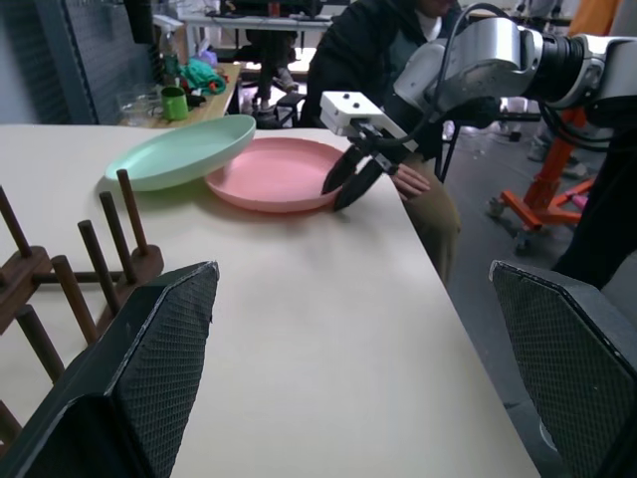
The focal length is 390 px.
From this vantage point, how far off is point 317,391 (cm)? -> 24.9 cm
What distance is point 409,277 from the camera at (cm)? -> 35.4 cm
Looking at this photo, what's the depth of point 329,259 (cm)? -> 37.0 cm
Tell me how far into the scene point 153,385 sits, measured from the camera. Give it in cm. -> 6.6 cm
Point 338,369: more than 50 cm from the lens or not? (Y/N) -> N
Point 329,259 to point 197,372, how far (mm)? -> 285 mm
